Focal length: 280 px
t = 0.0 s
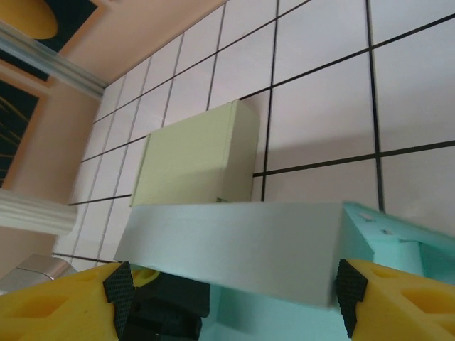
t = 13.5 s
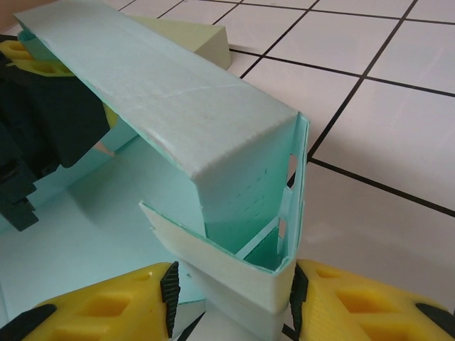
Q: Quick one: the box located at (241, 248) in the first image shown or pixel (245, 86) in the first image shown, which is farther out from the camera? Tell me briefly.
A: Pixel (245, 86) in the first image shown is the farther one.
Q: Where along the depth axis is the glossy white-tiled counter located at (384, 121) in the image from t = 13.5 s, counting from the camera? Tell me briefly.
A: Estimated at 201mm.
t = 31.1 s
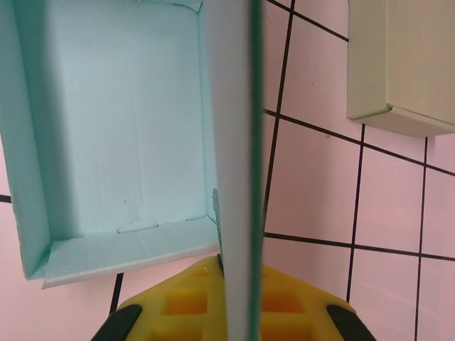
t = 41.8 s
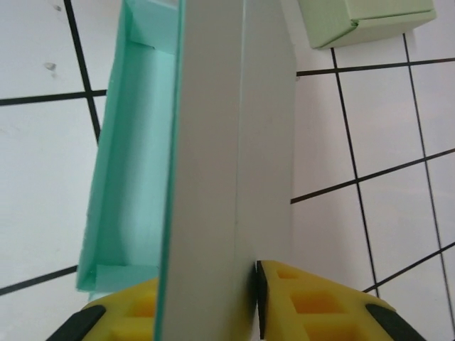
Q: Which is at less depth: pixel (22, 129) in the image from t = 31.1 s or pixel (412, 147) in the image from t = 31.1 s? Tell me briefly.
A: That's pixel (22, 129) in the image from t = 31.1 s.
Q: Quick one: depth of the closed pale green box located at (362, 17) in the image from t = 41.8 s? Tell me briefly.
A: Estimated at 204mm.
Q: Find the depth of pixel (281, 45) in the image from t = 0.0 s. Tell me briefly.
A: Maybe 316mm.
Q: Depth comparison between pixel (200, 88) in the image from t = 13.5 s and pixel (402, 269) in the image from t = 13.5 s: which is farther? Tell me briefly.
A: Pixel (402, 269) in the image from t = 13.5 s is farther.
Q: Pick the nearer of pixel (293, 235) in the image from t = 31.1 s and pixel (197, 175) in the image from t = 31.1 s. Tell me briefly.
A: That's pixel (197, 175) in the image from t = 31.1 s.
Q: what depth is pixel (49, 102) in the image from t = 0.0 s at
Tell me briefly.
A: Maybe 670mm.
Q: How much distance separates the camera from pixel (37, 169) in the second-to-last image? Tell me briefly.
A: About 161mm from the camera.
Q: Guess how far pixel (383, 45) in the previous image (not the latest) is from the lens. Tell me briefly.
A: The depth is 243mm.
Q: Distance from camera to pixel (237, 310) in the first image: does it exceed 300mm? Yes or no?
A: no
